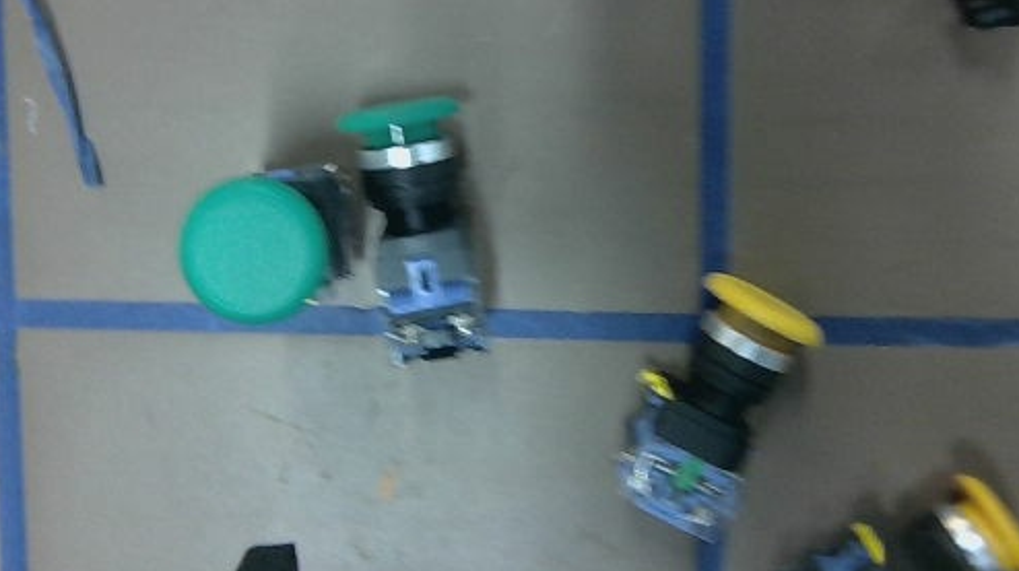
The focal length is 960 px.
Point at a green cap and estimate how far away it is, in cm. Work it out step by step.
Location: (252, 236)
Opposite edges: (180, 250), (326, 250)
Span in pixels = 326 - 180 = 146 px
Actual span ≈ 3.8 cm
Distance = focal length * actual span / span in pixels = 960 * 3.8 / 146 = 25.0 cm
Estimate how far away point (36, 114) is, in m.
0.32
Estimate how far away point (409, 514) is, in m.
0.33
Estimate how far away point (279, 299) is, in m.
0.25
